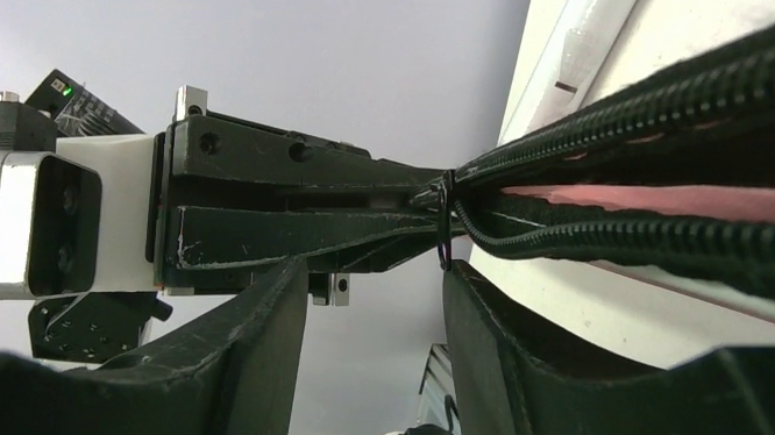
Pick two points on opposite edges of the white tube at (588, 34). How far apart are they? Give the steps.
True size ≈ 6.3 cm
Endpoints: (559, 19), (610, 46)
Apparent size = sqrt((610 - 559)^2 + (46 - 19)^2) = 58 px
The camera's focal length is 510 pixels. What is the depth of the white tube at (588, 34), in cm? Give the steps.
Distance from the camera = focal length * true size / apparent size = 510 * 6.3 / 58 = 55.4 cm
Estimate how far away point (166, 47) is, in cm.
67.5
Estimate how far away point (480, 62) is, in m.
0.78
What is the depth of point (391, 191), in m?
0.19
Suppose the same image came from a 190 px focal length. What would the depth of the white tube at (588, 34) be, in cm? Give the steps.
Distance from the camera = focal length * true size / apparent size = 190 * 6.3 / 58 = 20.6 cm
